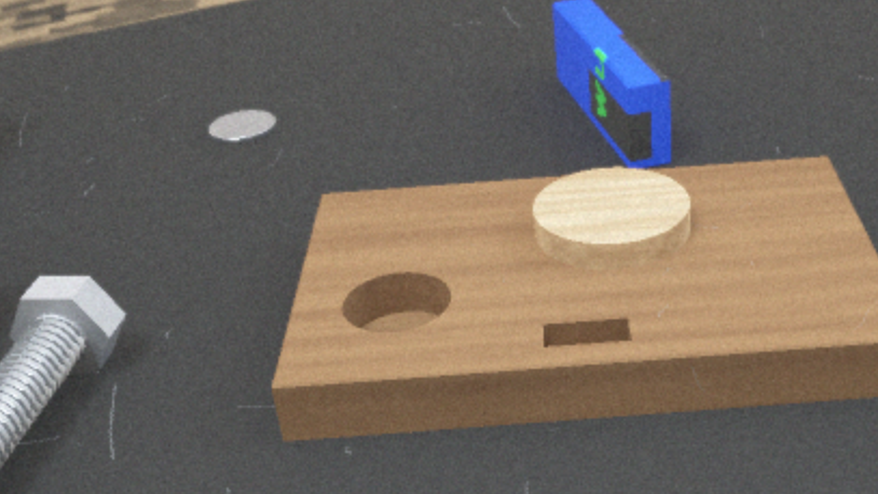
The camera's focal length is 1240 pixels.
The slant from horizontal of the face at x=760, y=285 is 0°.
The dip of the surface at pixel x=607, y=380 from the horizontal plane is 90°.
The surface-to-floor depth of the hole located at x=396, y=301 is 10 mm.
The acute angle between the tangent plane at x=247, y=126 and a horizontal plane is 2°.
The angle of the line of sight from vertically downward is 60°.
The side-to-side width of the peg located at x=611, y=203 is 33 mm.
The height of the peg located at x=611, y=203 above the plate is 6 mm.
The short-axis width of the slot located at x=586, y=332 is 7 mm.
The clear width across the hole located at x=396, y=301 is 22 mm.
